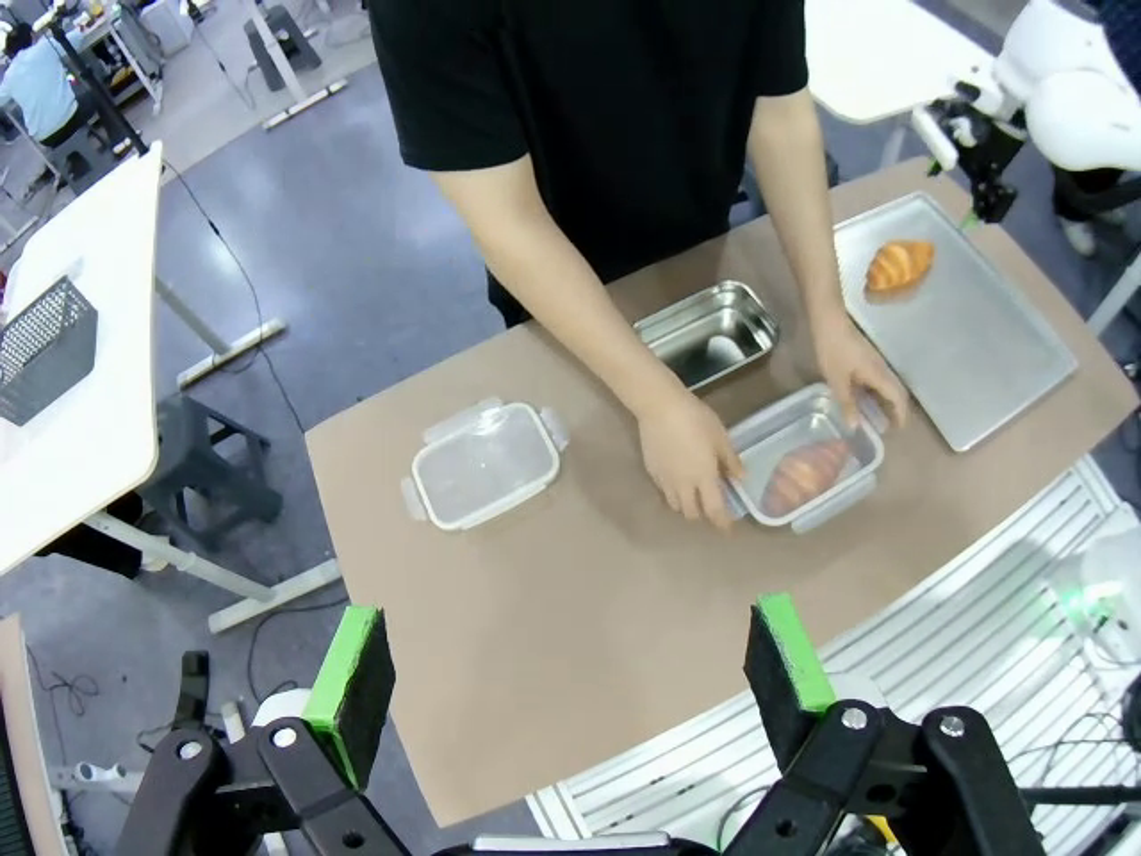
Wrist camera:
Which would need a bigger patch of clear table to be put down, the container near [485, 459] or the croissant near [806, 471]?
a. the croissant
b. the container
b.
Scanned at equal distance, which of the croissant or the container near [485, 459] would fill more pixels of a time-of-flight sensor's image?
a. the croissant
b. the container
b.
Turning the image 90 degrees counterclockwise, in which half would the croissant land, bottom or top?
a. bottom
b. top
b.
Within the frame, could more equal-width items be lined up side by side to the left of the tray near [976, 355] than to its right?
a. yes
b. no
a.
